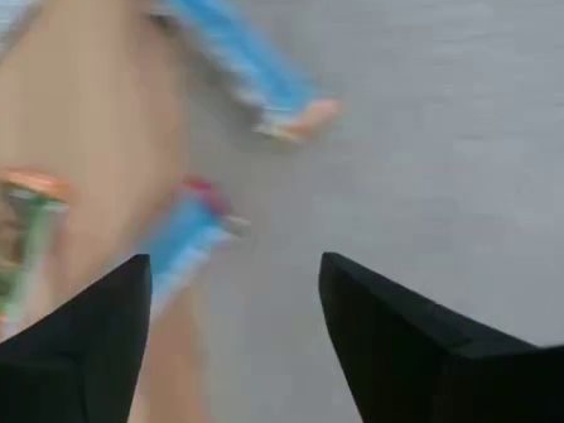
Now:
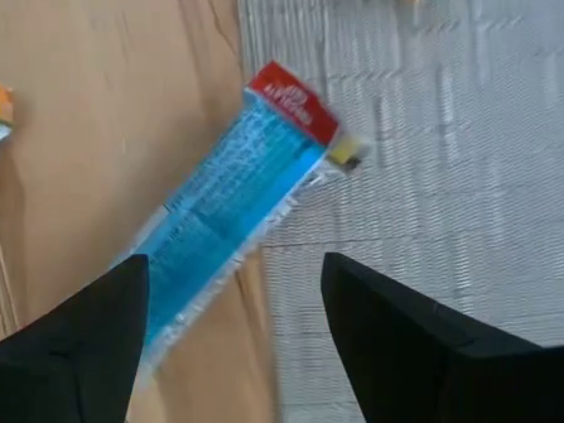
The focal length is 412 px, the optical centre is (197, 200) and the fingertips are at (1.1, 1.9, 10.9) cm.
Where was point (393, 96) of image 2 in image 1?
[265, 196]
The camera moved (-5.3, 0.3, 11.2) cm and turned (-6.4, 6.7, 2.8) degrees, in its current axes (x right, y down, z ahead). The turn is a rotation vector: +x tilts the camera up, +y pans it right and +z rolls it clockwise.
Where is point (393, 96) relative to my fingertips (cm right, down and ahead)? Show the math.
Match in image 1: (265, 196)
Lens distortion: small
Without the rotation = (265, 196) rotated by (6.4, -6.7, -2.8) degrees = (215, 148)
Shift in x = 215 - 393 = -178 px
Pixels from centre = 215 - 197 = 18 px
Depth = (focal length × move right - pixels from centre × move ahead) / shift = (412 × (-5.3) - 18 × 11.2) / (-178) = (-2183.6 - 201.6) / (-178) = -2385.2 / (-178) = 13.4 cm
Right of the camera = (x - centre x) × depth / focal length = (393 - 197) × 13.4 / 412 = 6.4 cm
Down from the camera = (y - centre y) × depth / focal length = (96 - 200) × 13.4 / 412 = -3.4 cm
From the fingertips = (right, down, depth) - fingertips = (6.4, -3.4, 13.4) - (1.1, 1.9, 10.9) = (5.3, -5.3, 2.5) cm
Between the fingers? no
